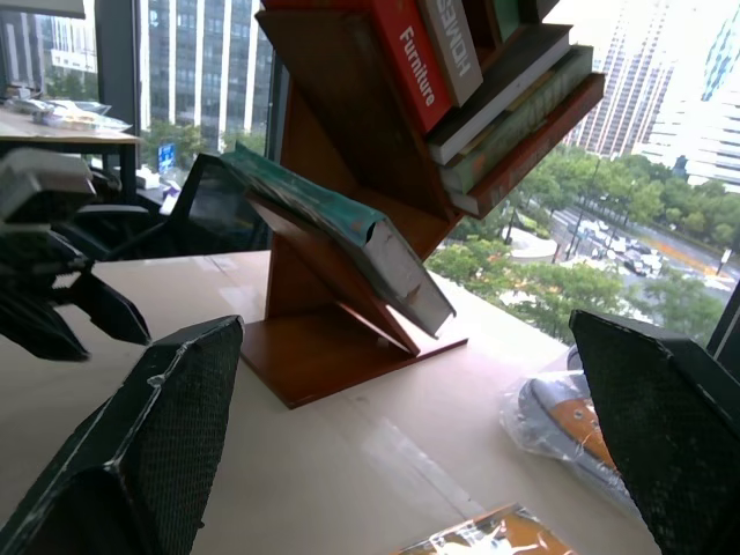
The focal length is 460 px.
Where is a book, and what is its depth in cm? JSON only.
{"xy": [538, 46], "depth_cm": 41.6}
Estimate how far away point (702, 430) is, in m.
0.063
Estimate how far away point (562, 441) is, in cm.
42.0
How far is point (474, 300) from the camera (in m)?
0.736
